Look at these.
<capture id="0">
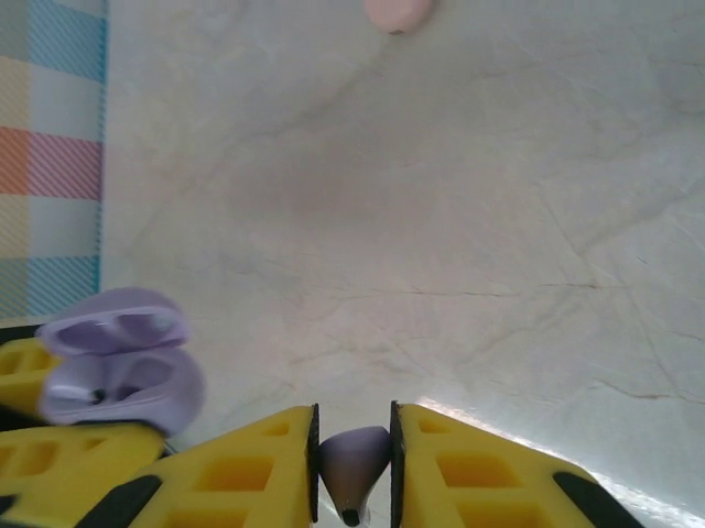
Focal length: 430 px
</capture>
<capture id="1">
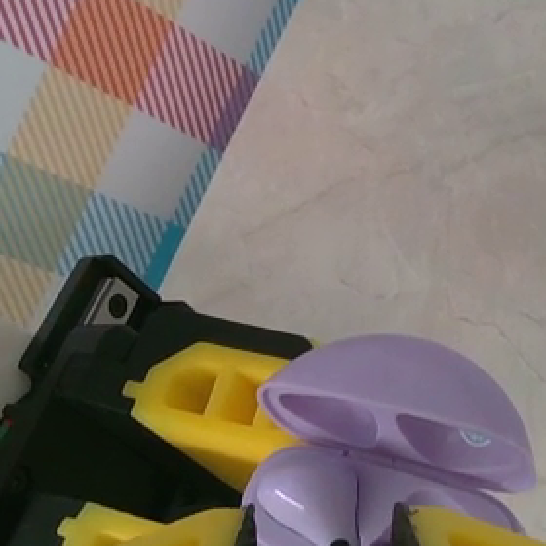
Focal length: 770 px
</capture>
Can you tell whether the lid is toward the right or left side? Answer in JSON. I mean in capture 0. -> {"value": "left"}
